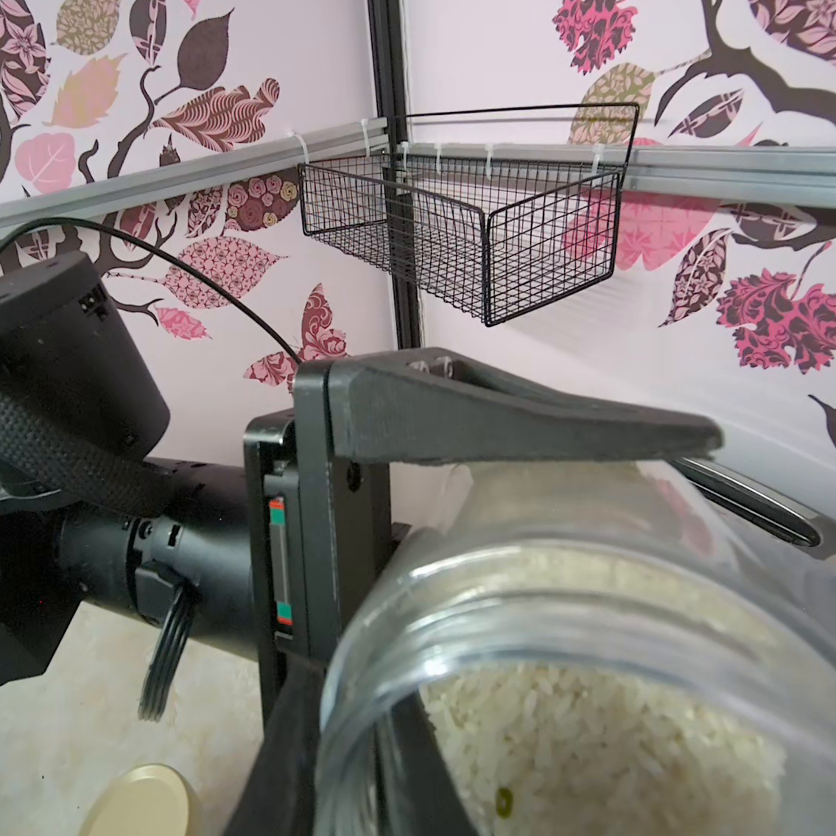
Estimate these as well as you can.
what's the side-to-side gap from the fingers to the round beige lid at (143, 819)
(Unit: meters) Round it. left by 0.14
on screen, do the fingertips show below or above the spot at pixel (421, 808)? above
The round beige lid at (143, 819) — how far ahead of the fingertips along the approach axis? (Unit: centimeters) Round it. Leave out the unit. 12
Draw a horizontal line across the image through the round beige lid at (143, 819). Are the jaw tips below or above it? above
